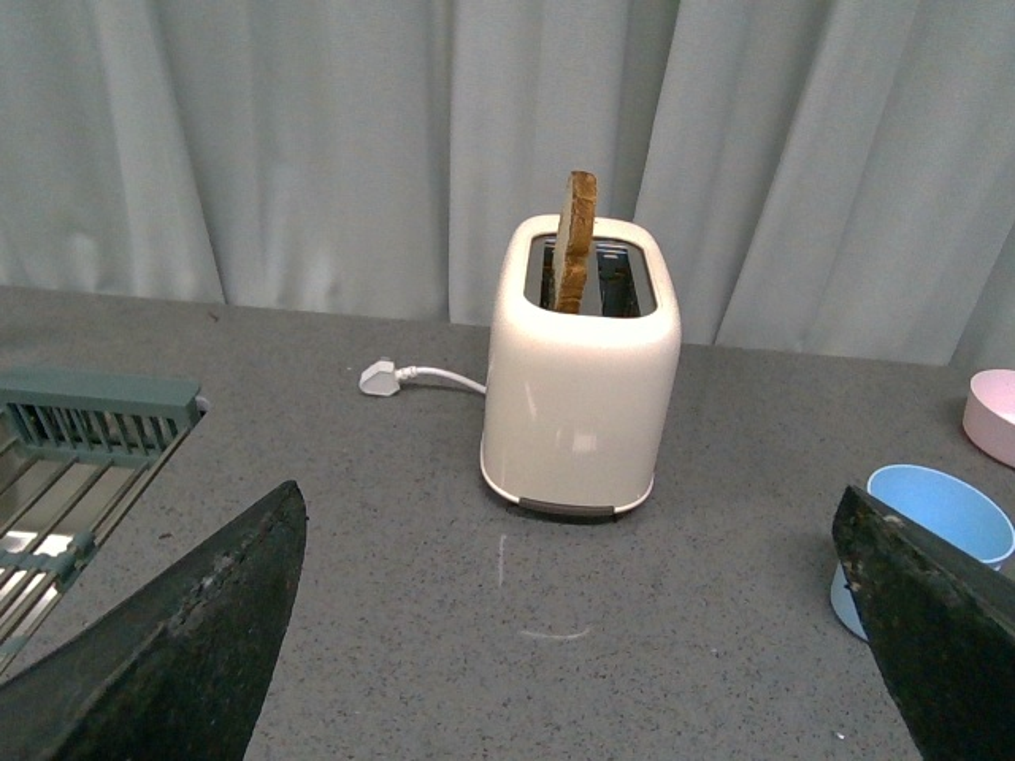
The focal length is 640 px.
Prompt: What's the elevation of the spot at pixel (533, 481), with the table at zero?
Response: Approximately 1.6 inches.

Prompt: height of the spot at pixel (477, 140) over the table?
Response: Approximately 8.2 inches.

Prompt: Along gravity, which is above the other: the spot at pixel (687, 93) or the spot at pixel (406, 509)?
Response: The spot at pixel (687, 93).

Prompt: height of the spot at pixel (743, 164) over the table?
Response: Approximately 8.0 inches.

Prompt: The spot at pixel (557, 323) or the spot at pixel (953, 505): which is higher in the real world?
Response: The spot at pixel (557, 323).

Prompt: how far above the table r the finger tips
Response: Approximately 10.9 inches.

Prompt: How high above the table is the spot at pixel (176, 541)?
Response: Approximately 0.0 inches.

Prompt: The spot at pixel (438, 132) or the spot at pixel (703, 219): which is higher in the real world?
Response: The spot at pixel (438, 132).

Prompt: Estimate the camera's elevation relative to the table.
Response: Approximately 13.8 inches.

